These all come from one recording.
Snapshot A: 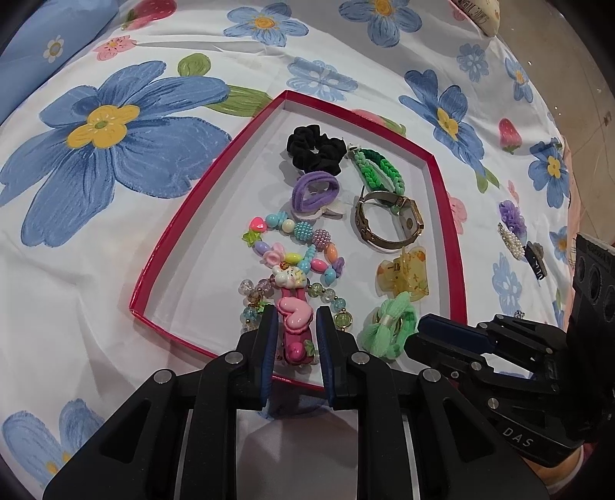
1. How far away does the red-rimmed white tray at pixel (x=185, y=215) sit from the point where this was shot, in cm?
13.4 cm or so.
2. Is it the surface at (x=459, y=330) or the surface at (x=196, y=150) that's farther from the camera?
The surface at (x=196, y=150), I'd say.
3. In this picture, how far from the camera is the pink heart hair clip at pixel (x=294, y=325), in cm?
Somewhere near 11.6 cm.
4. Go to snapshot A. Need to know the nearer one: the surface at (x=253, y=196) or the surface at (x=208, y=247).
That would be the surface at (x=208, y=247).
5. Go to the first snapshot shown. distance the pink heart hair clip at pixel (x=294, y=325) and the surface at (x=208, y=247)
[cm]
It comes to 7.5 cm.
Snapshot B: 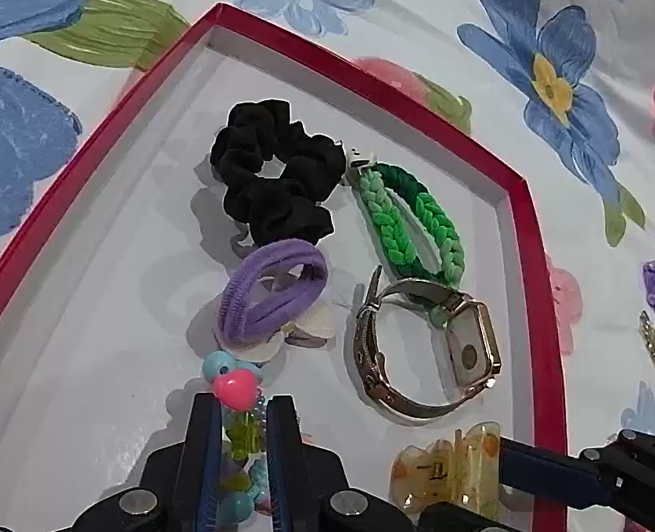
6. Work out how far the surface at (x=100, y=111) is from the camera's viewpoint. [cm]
17.0 cm from the camera.
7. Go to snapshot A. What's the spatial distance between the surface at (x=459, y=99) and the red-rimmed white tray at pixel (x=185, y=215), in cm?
It's about 62.8 cm.
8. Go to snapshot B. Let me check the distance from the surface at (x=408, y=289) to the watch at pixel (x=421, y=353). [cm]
Best guess: 2.7 cm.
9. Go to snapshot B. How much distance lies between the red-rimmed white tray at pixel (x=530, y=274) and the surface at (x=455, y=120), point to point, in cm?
11.7 cm or so.
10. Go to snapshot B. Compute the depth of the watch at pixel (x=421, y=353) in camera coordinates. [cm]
It's 19.7 cm away.
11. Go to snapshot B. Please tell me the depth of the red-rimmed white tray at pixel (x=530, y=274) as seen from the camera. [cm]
Somewhere near 25.0 cm.
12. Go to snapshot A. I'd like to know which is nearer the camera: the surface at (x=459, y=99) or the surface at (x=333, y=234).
It looks like the surface at (x=333, y=234) is nearer.
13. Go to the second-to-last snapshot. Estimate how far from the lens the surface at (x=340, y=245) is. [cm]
Roughly 17.7 cm.
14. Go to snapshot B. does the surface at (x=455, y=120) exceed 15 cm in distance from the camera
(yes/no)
Yes
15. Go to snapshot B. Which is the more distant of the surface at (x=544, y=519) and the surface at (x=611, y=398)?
Farther: the surface at (x=611, y=398)
